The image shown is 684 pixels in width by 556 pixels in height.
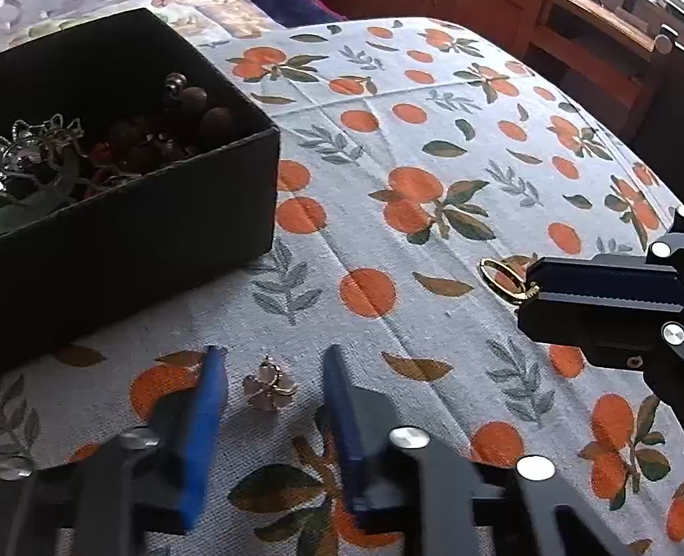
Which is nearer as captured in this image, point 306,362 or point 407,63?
point 306,362

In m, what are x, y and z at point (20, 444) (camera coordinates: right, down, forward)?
(-0.098, 0.055, 0.097)

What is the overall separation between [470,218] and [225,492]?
152 mm

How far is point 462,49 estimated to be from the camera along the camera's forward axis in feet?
1.034

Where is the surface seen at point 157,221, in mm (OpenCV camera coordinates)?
(-49, -15, 106)

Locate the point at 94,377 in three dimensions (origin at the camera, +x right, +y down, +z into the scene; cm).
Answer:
(-7.8, 3.4, 11.7)

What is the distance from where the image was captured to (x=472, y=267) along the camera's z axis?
0.567 ft

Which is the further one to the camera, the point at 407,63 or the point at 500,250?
the point at 407,63

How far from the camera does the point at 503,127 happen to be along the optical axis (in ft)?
0.814

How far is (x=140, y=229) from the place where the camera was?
10.3 centimetres

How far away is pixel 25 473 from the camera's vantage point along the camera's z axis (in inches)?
2.25

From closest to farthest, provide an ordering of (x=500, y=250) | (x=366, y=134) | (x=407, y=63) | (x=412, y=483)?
(x=412, y=483) < (x=500, y=250) < (x=366, y=134) < (x=407, y=63)

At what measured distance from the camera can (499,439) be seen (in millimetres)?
132

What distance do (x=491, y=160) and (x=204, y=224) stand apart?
0.169 m

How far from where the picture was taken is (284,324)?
0.143 meters

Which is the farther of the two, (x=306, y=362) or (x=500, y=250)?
(x=500, y=250)

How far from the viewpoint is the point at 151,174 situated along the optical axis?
9.4 cm

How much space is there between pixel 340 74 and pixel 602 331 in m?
0.217

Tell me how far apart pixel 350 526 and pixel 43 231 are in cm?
11.5

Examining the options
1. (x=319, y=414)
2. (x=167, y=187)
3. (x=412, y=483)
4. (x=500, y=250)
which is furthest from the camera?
(x=500, y=250)

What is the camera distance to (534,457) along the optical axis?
0.250ft

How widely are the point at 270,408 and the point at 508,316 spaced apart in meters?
0.099

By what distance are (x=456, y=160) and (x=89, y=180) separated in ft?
0.584
